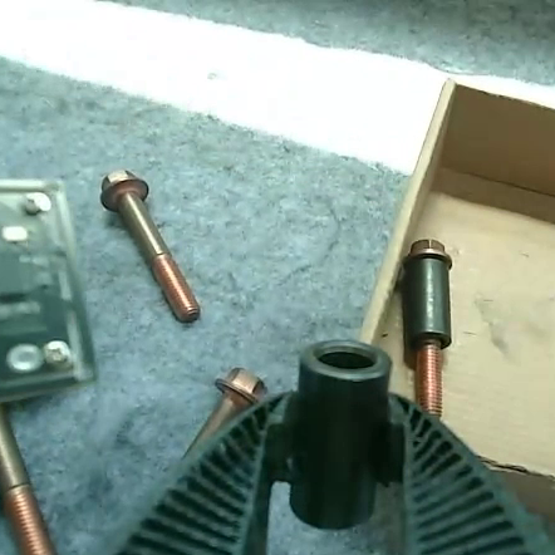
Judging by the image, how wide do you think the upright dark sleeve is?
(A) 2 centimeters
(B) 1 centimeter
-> A
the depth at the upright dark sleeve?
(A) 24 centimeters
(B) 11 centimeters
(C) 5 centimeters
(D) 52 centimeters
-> B
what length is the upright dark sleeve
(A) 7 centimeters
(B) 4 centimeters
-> B
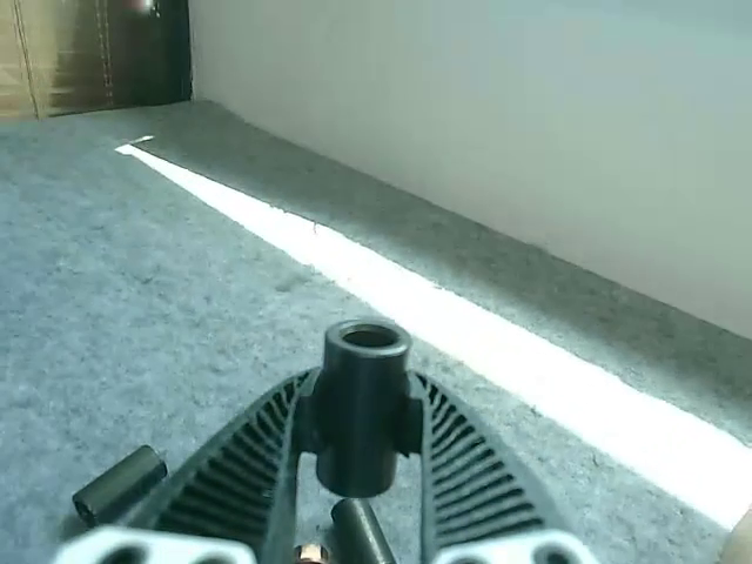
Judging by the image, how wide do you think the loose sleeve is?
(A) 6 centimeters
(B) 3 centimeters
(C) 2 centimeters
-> C
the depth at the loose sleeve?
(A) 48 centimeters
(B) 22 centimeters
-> B
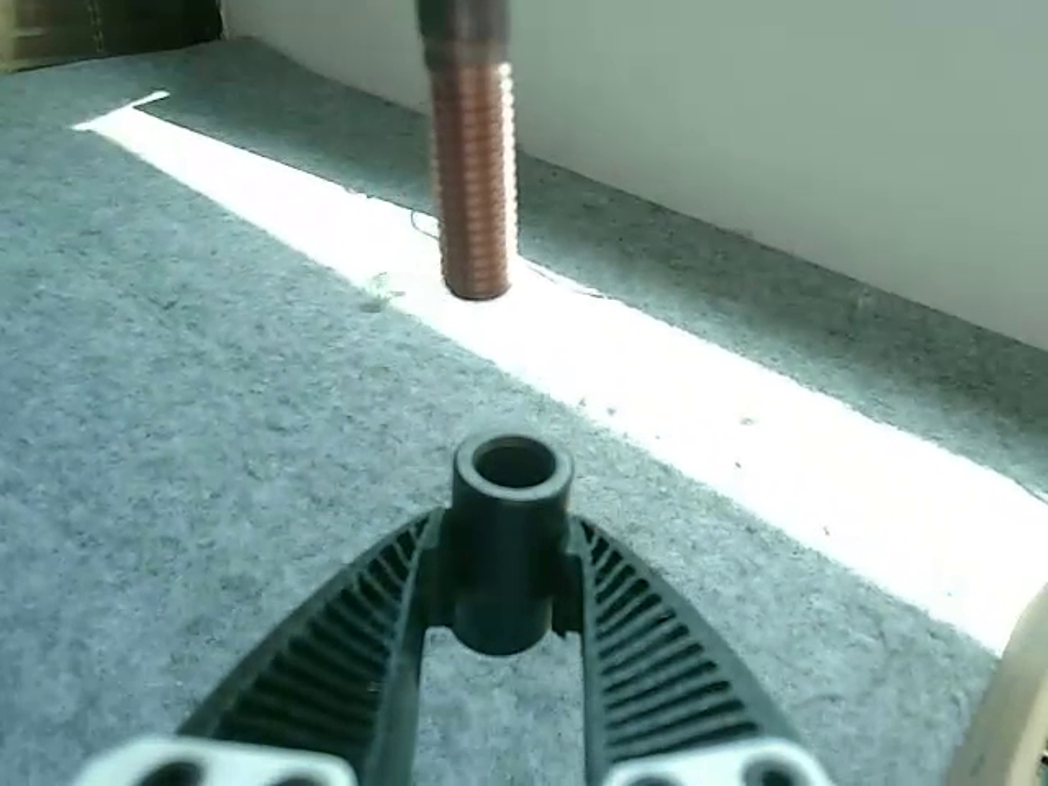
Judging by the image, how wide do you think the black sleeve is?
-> 2 centimeters
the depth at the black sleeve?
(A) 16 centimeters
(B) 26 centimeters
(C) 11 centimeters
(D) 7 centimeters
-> C
